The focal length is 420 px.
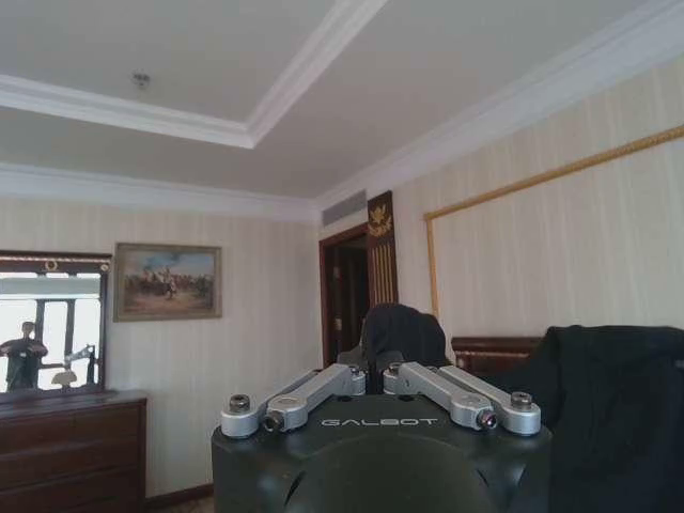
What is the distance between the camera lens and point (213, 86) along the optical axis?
88.99 inches

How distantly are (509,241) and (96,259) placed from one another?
109.79 inches

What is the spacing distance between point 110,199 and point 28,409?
1.534 meters

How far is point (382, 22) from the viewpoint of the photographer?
5.578 ft

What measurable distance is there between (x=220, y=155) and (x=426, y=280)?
5.384ft

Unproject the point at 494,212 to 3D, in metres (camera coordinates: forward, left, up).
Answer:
(2.314, -0.826, 0.276)

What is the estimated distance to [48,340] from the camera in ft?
9.334

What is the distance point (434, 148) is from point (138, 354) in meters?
2.596

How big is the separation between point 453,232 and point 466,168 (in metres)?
0.387

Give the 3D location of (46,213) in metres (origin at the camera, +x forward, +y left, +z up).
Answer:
(2.961, 2.106, 0.348)

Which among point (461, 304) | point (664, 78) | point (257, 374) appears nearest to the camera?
point (664, 78)

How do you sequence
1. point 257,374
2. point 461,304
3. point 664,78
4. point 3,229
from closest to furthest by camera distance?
point 664,78, point 461,304, point 3,229, point 257,374

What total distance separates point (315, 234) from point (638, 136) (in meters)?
2.800

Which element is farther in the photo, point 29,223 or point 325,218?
point 325,218

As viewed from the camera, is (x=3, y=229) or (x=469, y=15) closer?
(x=469, y=15)

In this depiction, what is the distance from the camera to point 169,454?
315.2 centimetres

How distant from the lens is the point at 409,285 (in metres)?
2.887

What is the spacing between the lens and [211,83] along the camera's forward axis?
2248 mm

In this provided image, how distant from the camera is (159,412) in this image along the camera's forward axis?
3.161m

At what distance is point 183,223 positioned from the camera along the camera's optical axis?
3.448 m

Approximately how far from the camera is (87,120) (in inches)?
90.52

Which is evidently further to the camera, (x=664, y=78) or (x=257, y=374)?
(x=257, y=374)

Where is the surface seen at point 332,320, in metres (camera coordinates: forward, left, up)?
(3.834, 0.100, -0.525)
